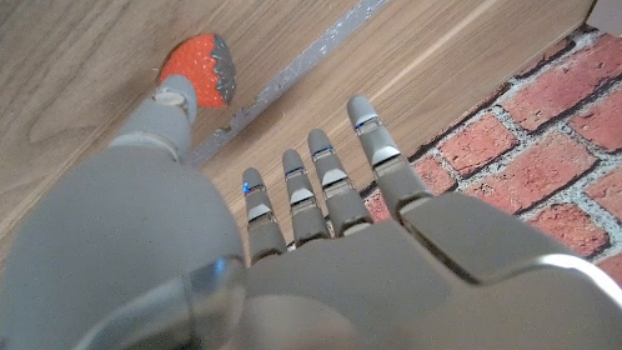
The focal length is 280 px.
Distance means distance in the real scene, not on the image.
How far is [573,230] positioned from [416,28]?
11.52 inches

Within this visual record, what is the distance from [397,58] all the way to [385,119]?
0.259 ft

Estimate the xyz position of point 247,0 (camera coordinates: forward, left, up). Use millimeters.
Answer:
(179, 42, 104)

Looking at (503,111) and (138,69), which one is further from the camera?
(503,111)

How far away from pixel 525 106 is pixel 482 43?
14.2 centimetres

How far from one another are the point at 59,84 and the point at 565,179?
1.706 ft

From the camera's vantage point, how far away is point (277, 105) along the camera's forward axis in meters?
0.25

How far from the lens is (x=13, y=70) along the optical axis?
0.14m

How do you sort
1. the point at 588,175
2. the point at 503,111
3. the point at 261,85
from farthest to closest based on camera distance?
1. the point at 503,111
2. the point at 588,175
3. the point at 261,85

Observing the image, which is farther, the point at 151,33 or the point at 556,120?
the point at 556,120

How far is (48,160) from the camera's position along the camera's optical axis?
6.96 inches

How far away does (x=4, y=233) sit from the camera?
0.638 feet

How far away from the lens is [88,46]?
0.15 m

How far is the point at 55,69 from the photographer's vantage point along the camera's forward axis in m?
0.15

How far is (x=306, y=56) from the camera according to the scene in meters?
0.23

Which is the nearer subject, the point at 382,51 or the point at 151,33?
the point at 151,33

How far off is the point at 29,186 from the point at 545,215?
52.9 cm

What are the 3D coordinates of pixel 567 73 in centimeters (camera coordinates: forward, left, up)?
(42.8, -34.8, 12.8)

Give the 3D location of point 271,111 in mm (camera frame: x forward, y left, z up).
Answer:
(252, 37, 53)

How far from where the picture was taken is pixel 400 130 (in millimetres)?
388

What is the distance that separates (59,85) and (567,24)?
567 mm

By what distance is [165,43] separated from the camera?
0.17m

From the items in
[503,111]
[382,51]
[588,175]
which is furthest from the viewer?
[503,111]
